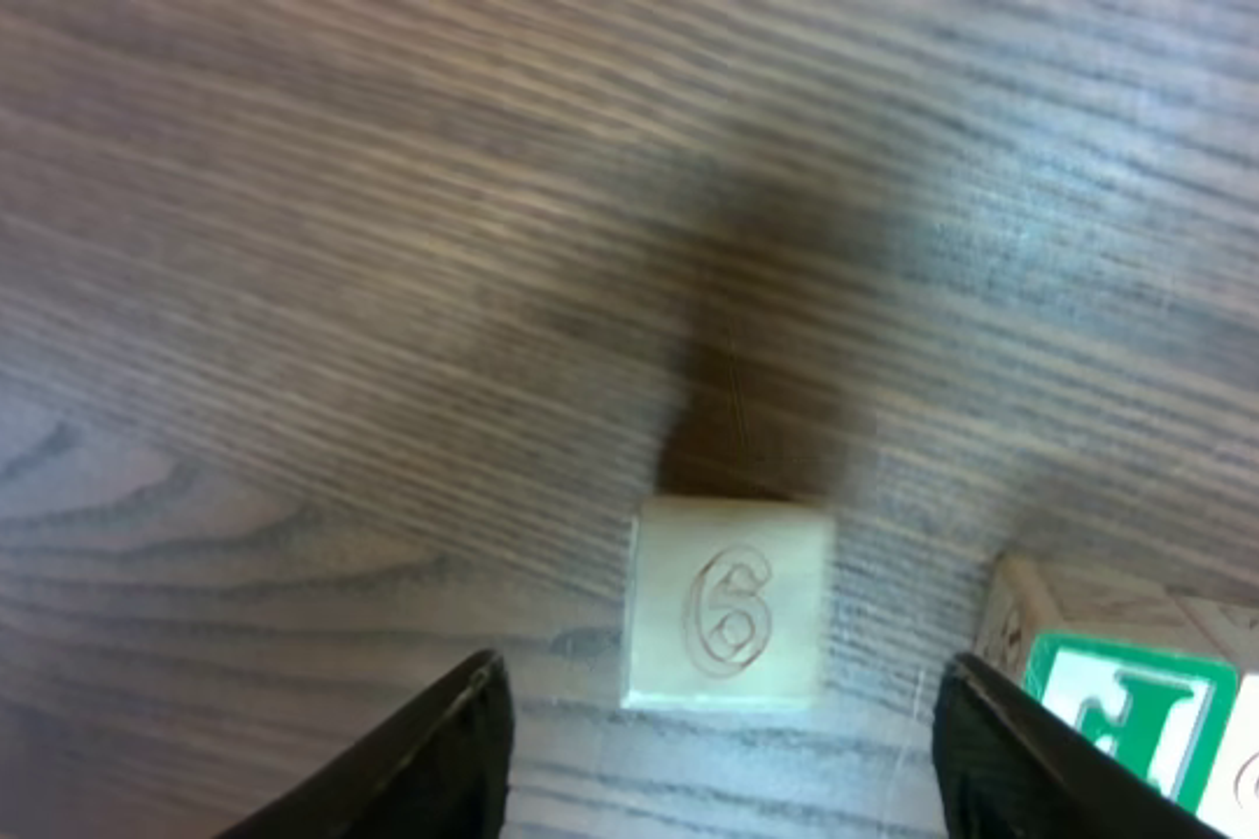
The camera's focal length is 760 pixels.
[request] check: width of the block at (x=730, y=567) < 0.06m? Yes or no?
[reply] Yes.
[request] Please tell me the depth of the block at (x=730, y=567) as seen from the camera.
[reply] 12.0cm.
